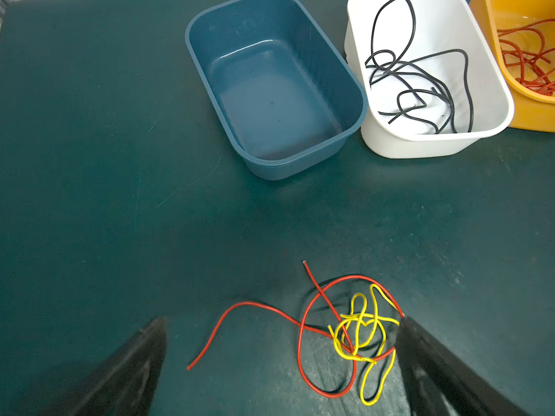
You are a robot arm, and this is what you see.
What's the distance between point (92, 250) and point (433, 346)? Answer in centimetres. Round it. Approximately 34cm.
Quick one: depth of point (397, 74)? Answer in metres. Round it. The camera is 0.35m from point (397, 74).
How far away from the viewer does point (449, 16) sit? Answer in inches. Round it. Approximately 13in.
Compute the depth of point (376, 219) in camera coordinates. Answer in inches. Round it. Somewhere near 11in.
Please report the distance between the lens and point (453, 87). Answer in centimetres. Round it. The camera is 33cm from point (453, 87).
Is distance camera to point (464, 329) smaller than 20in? yes
